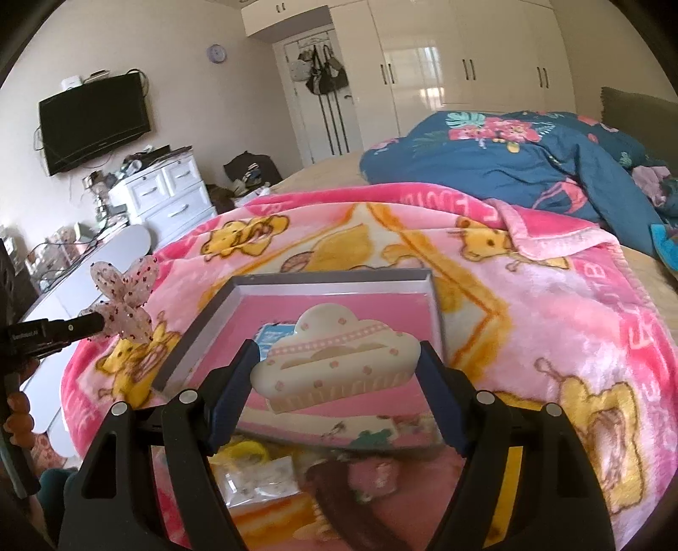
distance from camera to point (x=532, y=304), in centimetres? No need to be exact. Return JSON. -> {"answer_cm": 26}
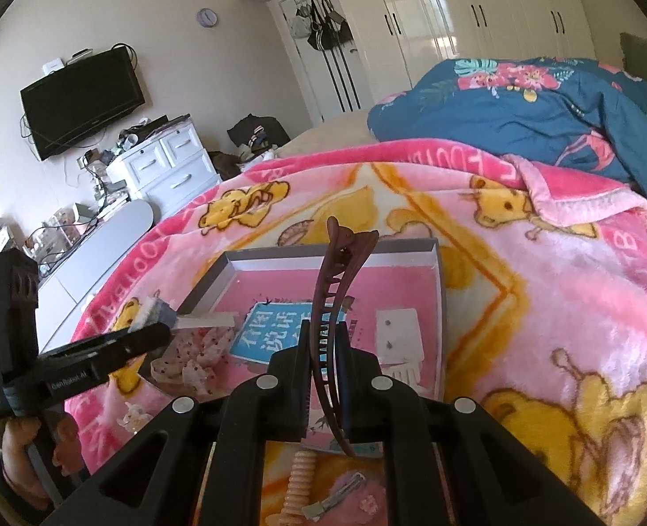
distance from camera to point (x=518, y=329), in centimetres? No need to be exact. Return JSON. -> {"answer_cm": 20}
